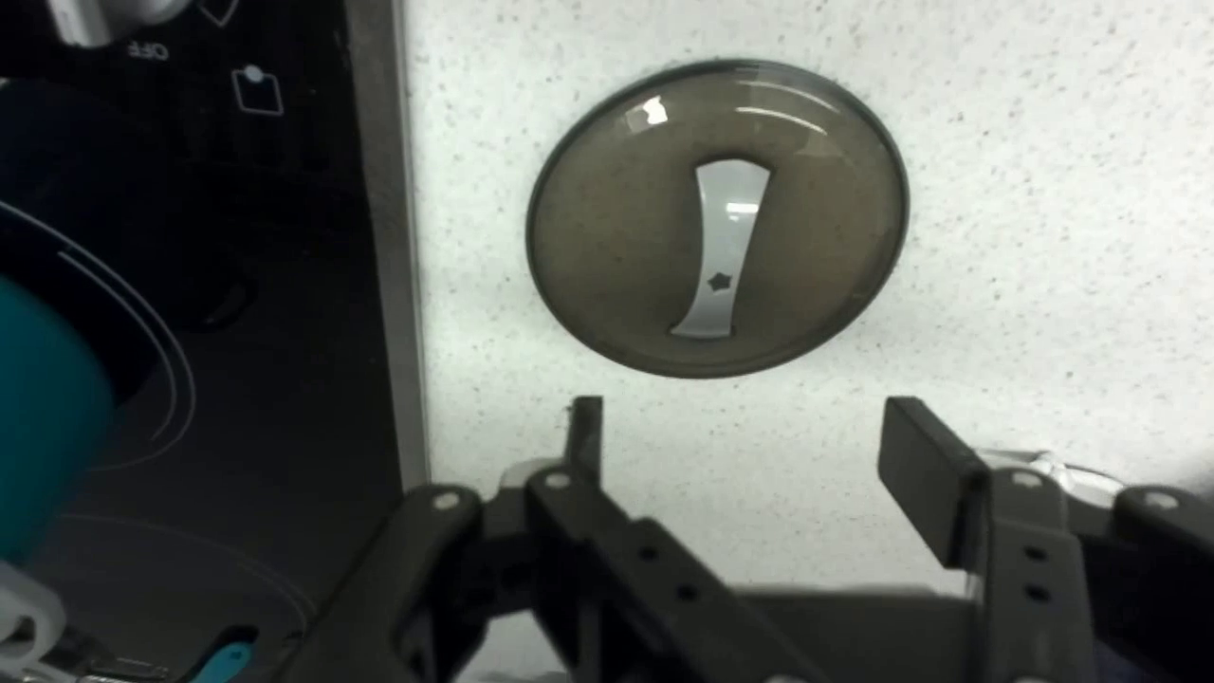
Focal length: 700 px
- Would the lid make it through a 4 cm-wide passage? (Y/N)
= N.
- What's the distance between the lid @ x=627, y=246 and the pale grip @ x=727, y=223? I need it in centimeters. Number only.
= 3.0
